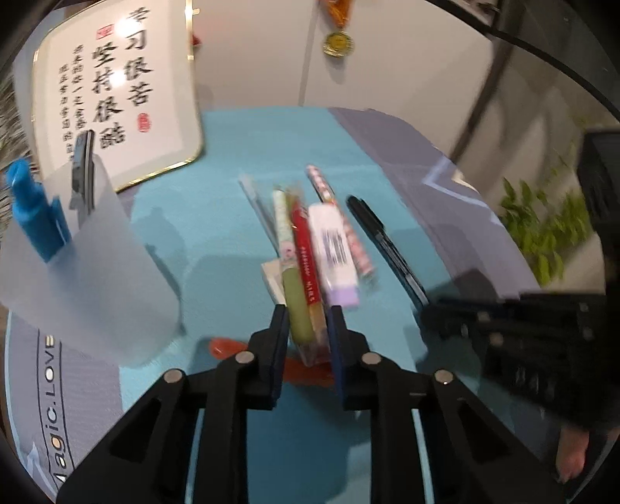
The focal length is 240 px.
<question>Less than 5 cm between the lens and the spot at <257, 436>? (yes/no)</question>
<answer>no</answer>
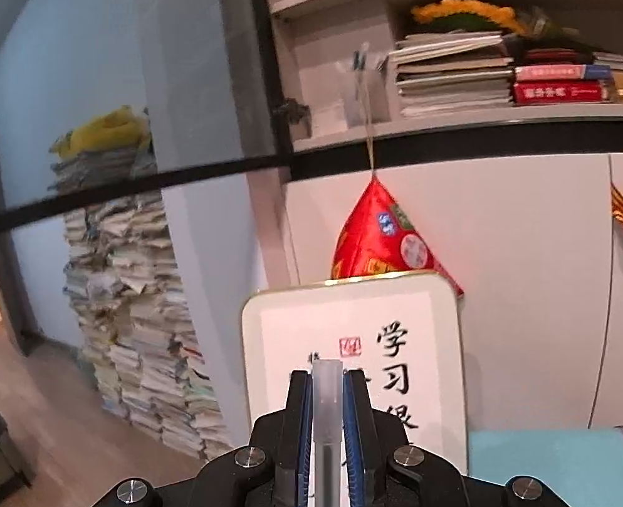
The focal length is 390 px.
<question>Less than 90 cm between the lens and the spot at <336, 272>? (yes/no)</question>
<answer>yes</answer>
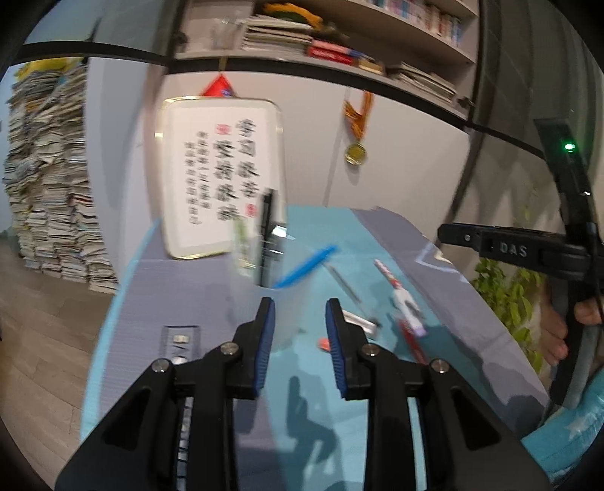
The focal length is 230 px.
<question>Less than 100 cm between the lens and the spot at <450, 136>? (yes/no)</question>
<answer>yes</answer>
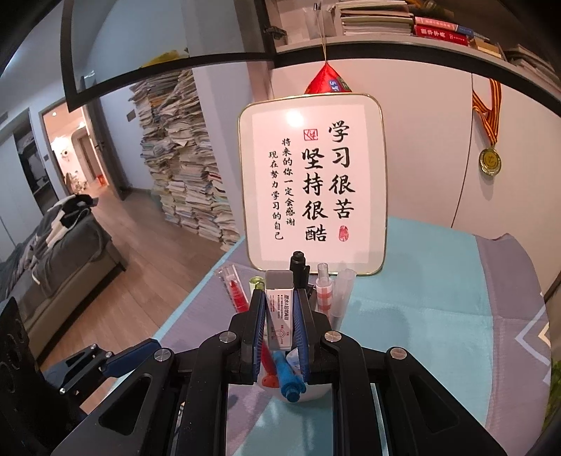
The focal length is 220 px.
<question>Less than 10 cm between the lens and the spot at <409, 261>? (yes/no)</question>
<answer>no</answer>
